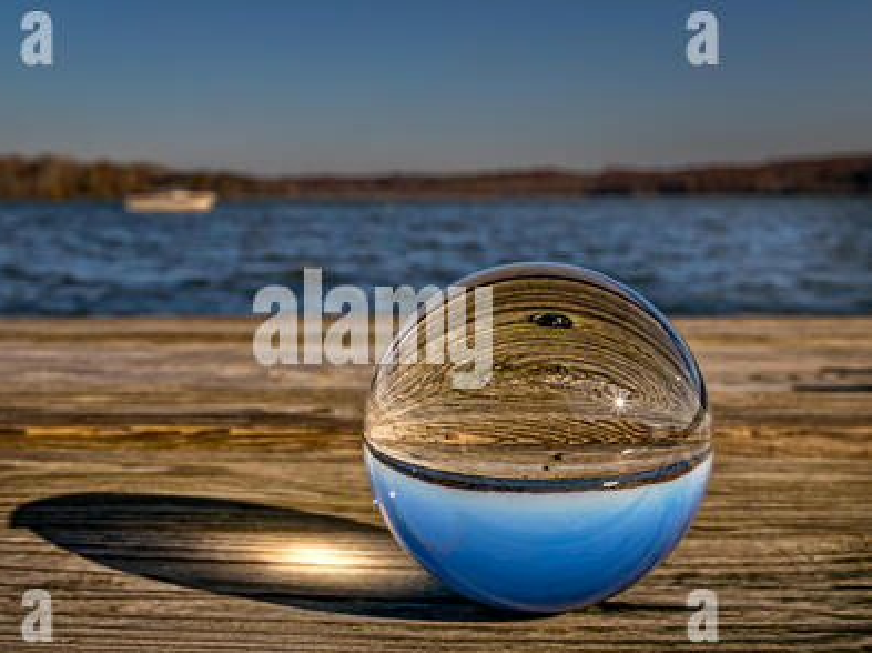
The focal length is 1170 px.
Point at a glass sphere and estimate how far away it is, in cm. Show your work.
Pixel: (538, 438)
Opposite edges: (444, 292), (635, 580)
Apparent span = sqrt((635 - 444)^2 + (580 - 292)^2) = 346 px
Physical span ≈ 8.0 cm
Distance from the camera = focal length * physical span / apparent span = 1170 * 8.0 / 346 = 27.1 cm
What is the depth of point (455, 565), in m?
0.272
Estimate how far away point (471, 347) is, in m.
0.276
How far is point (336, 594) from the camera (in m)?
0.283
